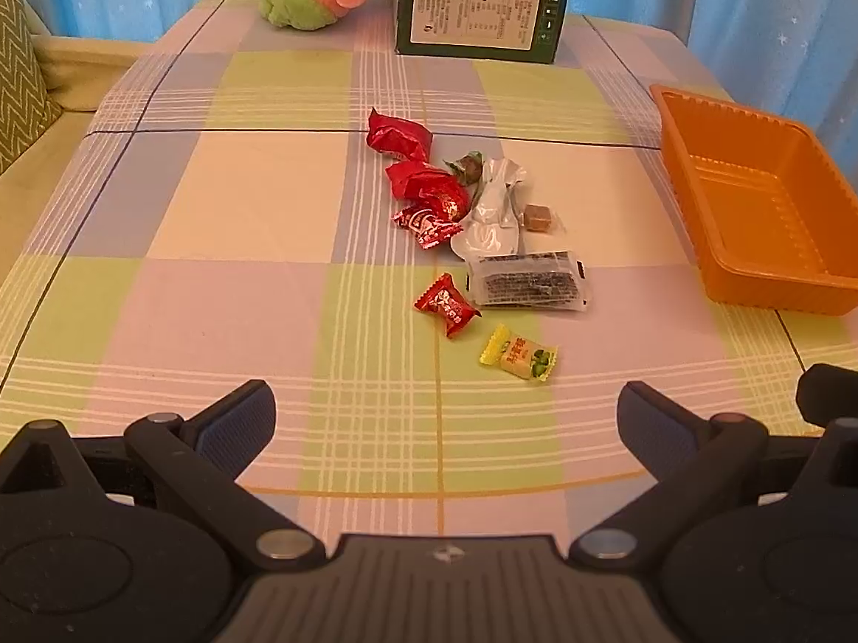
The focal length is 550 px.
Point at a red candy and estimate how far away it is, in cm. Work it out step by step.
Location: (448, 304)
Edge pixels: (429, 287), (466, 325)
Span in the image = sqrt((466 - 429)**2 + (325 - 287)**2) = 53 px
Physical span ~ 3.6 cm
Distance = focal length * physical span / span in the image = 550 * 3.6 / 53 = 37.4 cm
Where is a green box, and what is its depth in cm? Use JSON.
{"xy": [481, 12], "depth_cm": 61.5}
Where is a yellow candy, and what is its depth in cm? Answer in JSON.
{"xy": [519, 355], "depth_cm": 34.2}
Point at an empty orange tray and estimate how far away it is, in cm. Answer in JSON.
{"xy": [831, 277], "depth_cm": 35.2}
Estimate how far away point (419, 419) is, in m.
0.316
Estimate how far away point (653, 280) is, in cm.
42.0
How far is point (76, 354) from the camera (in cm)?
30.7
